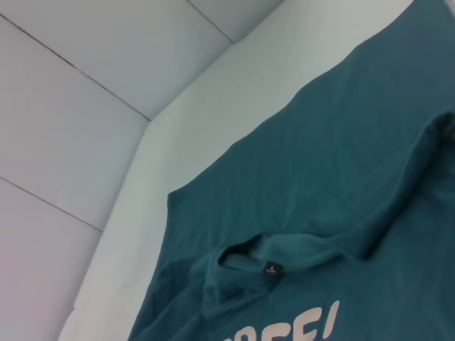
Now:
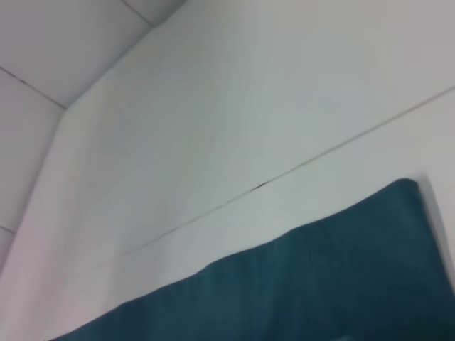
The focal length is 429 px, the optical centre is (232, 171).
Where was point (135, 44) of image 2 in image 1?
[216, 59]
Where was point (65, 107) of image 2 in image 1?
[150, 119]
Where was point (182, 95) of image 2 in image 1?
[259, 102]
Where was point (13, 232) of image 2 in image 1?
[100, 229]
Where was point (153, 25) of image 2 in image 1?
[234, 41]
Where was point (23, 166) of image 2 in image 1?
[111, 170]
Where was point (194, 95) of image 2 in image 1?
[271, 102]
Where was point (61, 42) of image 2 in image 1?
[150, 59]
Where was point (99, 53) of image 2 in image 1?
[184, 68]
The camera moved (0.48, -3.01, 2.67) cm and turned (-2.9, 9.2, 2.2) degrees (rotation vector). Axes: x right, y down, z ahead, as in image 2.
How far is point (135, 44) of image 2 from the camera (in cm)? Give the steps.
Match in image 1: (216, 59)
Lens distortion: small
Without the rotation = (216, 59) rotated by (2.9, -9.2, -2.2) degrees = (140, 35)
Parallax in y = 35 - 44 = -9 px, too small to triangulate
Estimated depth ~ 99.9 cm
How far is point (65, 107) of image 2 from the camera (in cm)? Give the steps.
Match in image 1: (150, 119)
Lens distortion: small
Without the rotation = (150, 119) rotated by (2.9, -9.2, -2.2) degrees = (72, 99)
Parallax in y = 99 - 107 = -8 px, too small to triangulate
Estimated depth ~ 115.5 cm
